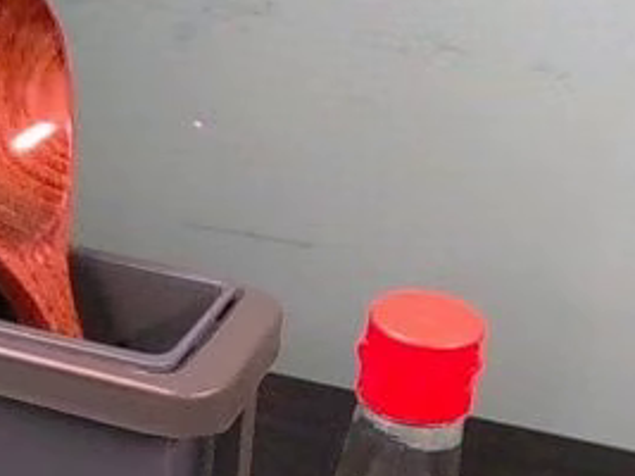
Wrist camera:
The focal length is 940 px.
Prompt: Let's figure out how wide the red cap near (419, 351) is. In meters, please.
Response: 0.029 meters

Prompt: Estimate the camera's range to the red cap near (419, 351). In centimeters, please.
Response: 21.5 centimeters

